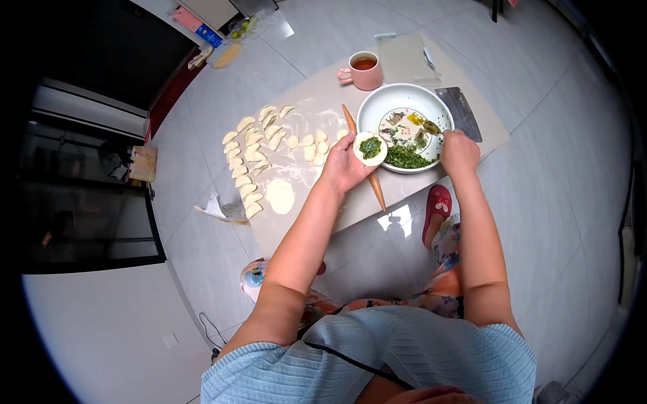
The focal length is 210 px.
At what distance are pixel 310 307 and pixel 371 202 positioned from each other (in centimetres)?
32.1

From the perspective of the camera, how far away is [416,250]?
0.805 m

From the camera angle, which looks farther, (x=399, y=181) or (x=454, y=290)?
(x=399, y=181)

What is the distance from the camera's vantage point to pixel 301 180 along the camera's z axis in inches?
22.55

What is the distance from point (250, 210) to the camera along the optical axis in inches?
23.76

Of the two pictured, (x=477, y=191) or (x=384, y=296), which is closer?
(x=477, y=191)

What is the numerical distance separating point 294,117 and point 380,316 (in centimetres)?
58.2

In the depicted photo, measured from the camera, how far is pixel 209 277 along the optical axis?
43.96 inches

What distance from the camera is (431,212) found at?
2.449 ft

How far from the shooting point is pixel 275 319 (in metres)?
0.262

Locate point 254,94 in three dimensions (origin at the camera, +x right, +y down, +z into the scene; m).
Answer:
(-0.491, -0.718, 1.114)

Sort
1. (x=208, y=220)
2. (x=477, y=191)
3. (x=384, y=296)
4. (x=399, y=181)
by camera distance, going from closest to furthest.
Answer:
(x=477, y=191)
(x=399, y=181)
(x=384, y=296)
(x=208, y=220)

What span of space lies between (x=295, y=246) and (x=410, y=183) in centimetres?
31.9

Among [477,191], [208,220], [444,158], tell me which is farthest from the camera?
[208,220]

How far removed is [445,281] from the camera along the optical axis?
40.0 centimetres

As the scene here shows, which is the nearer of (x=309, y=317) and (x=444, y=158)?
(x=444, y=158)

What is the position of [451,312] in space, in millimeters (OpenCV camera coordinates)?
(262, 229, 359)

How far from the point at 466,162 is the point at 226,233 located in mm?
1134

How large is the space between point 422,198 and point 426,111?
40.9 centimetres

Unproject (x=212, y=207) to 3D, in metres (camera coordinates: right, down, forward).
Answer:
(-0.485, -0.003, 0.752)

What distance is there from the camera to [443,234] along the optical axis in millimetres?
622

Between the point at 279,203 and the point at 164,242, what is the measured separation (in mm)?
1440

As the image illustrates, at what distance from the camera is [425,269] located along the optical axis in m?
0.807
